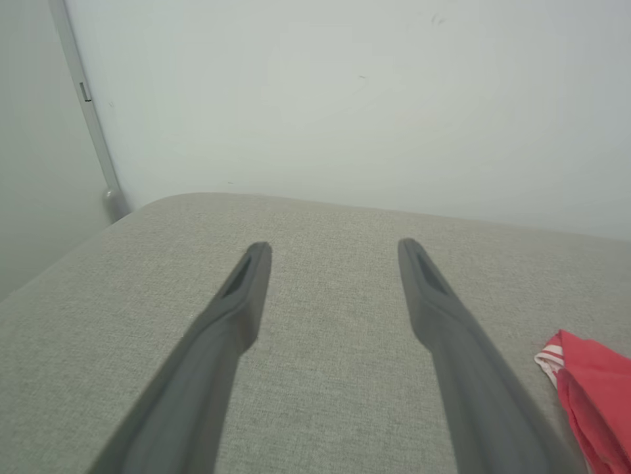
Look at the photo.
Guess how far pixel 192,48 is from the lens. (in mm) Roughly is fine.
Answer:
About 590mm
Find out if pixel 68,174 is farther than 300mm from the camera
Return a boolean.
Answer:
True
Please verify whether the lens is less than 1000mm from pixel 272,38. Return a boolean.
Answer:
True
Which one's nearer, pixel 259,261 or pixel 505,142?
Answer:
Pixel 259,261
